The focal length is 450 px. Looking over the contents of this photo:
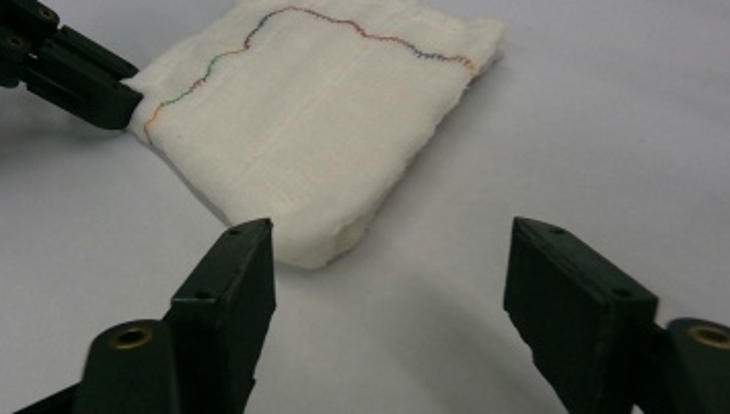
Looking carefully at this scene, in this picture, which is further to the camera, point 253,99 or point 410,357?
point 253,99

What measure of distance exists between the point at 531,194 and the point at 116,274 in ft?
0.504

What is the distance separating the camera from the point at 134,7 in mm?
281

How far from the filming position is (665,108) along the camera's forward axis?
0.175 meters

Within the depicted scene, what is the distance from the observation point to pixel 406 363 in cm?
13.0

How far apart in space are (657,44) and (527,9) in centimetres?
6.0

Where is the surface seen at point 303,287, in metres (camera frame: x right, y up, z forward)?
(-0.021, -0.027, 0.149)

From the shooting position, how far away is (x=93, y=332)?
0.149 m

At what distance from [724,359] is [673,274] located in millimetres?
87

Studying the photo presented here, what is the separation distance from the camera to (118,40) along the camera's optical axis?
260 millimetres

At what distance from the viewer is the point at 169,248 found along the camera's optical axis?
0.544 feet

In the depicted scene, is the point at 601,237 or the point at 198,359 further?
the point at 601,237

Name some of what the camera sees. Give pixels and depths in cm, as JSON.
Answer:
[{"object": "cloth", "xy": [319, 106], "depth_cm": 17.8}]

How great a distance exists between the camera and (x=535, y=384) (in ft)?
0.401

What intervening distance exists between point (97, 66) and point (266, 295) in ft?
0.529

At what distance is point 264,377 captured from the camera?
0.132 meters

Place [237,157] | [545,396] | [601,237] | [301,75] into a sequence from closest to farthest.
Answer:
[545,396] → [601,237] → [237,157] → [301,75]

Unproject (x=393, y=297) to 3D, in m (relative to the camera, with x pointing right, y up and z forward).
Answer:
(0.009, -0.029, 0.143)
